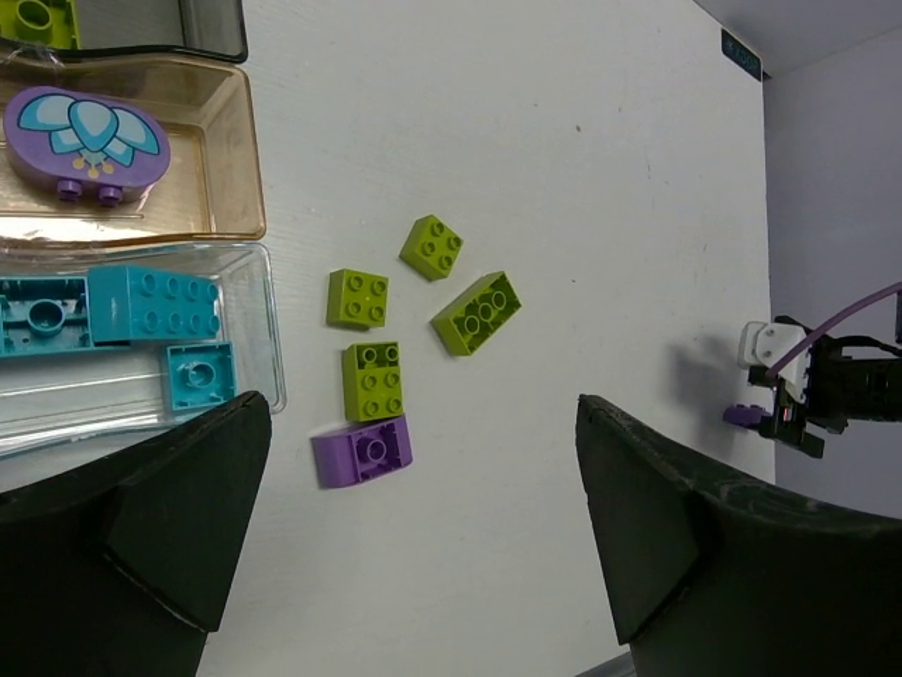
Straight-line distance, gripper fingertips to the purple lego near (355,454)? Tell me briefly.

Around 19.1cm, I'd say.

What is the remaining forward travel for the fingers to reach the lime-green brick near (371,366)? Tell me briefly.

About 12.8cm.

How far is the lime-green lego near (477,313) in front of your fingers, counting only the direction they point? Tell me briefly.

Around 18.4cm to go.

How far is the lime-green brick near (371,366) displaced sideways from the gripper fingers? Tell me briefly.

About 3.9cm left.

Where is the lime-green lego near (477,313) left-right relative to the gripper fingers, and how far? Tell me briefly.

From here, 3.0cm right.

